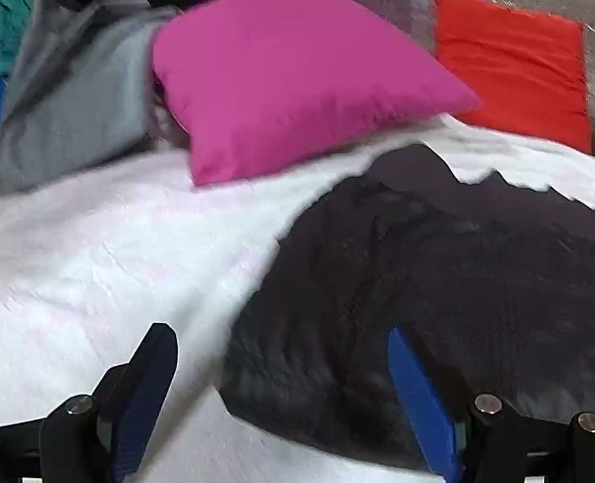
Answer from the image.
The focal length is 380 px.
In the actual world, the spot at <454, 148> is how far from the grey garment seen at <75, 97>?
approximately 56.3 centimeters

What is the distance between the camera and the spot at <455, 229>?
approximately 28.7 centimeters

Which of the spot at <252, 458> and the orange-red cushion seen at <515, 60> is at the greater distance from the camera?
the orange-red cushion seen at <515, 60>

